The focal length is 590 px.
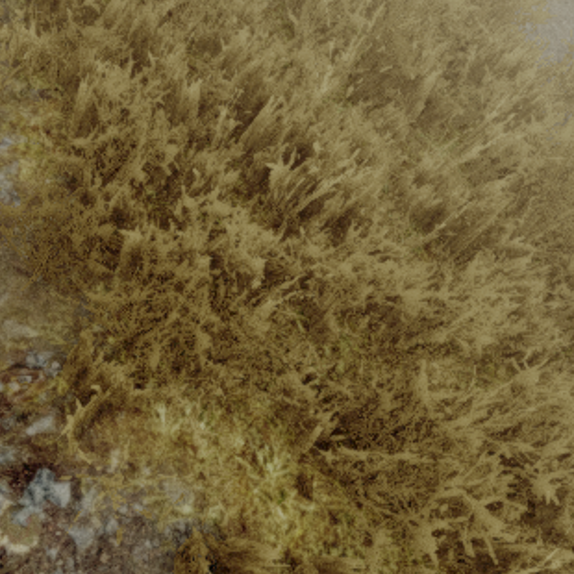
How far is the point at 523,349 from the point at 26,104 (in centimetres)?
276

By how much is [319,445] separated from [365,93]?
2337 mm

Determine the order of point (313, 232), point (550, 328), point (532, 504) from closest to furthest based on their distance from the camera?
1. point (313, 232)
2. point (532, 504)
3. point (550, 328)

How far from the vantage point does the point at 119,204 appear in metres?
2.49

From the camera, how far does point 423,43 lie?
13.4ft

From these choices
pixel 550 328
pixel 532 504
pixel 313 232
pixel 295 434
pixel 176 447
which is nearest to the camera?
pixel 176 447

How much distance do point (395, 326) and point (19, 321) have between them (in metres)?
1.78

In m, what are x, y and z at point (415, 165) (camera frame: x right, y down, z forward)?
(0.77, -0.76, 4.04)

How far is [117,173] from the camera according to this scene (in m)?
2.61

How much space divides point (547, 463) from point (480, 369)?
2.07 ft

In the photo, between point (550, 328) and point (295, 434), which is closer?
point (295, 434)

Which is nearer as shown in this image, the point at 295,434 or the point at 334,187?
the point at 295,434

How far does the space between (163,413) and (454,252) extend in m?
2.07

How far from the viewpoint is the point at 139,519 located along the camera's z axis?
2086 mm

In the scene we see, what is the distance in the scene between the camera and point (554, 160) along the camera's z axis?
384 centimetres

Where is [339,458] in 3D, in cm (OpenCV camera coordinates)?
(19, 70, 244)

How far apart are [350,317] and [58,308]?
4.87ft

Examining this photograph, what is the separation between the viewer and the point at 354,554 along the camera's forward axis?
8.18 feet

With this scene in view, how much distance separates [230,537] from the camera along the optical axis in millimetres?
2240

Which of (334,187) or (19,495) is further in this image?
(334,187)

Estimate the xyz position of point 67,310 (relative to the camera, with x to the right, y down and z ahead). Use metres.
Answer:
(-0.91, 0.10, 2.32)

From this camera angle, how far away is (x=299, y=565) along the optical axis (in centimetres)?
221

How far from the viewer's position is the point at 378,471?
2.52 metres
